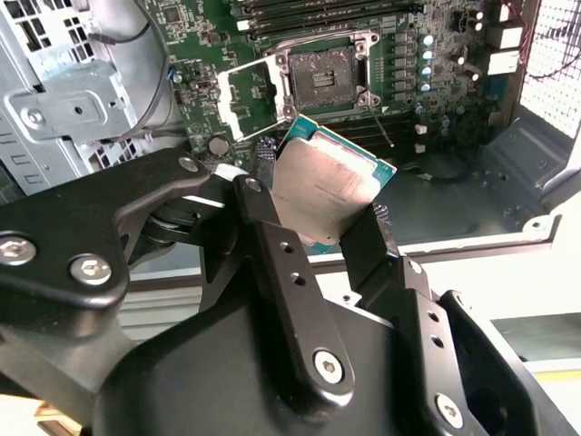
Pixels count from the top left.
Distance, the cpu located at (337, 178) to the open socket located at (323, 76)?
8.9 in
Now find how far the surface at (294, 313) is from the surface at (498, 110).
13.6 in
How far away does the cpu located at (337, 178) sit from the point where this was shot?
5.4 in
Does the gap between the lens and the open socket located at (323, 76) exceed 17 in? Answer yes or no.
No
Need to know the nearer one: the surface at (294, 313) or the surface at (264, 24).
The surface at (294, 313)
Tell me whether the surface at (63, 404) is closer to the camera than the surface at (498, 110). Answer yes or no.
Yes
